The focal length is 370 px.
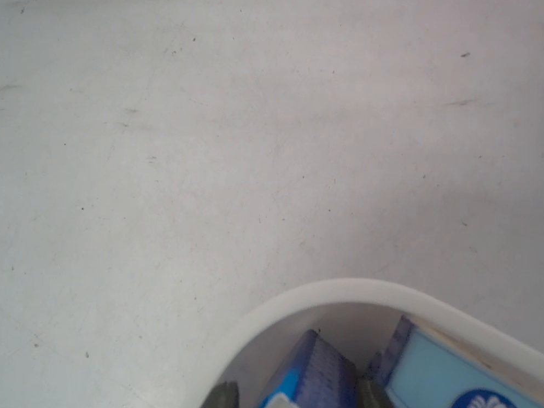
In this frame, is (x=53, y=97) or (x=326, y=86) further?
(x=53, y=97)

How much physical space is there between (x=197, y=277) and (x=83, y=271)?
0.058 metres

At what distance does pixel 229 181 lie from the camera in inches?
6.98

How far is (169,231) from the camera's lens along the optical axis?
18.0cm

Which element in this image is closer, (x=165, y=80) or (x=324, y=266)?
(x=324, y=266)

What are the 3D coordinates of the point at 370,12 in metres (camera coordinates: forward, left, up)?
(0.175, -0.049, 0.088)

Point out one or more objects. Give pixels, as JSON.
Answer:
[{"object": "storage box", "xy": [355, 291]}, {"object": "dark blue packet", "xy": [323, 368]}]

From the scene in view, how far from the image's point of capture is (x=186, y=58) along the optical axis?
0.629 ft

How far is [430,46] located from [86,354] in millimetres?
211

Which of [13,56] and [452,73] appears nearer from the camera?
[452,73]

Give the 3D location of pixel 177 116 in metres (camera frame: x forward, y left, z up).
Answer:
(0.188, 0.047, 0.041)

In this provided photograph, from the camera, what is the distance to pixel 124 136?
193mm

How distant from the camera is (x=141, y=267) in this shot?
181 millimetres

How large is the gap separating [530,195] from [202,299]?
151 millimetres

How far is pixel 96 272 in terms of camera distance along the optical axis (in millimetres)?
185

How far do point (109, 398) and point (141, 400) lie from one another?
1.6 cm

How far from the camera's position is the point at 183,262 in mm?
177

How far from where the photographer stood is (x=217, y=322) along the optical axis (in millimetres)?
170
